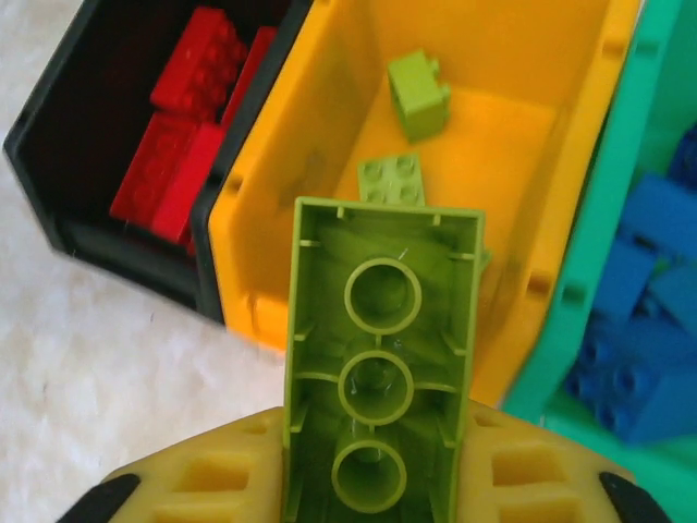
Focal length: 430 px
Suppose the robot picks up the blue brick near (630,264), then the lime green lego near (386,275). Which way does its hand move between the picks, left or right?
left

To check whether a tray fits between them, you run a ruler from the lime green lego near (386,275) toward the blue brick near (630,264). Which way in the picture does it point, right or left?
right

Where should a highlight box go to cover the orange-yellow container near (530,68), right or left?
right

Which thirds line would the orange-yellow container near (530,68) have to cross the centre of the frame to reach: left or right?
left

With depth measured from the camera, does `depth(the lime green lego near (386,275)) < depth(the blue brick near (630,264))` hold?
yes

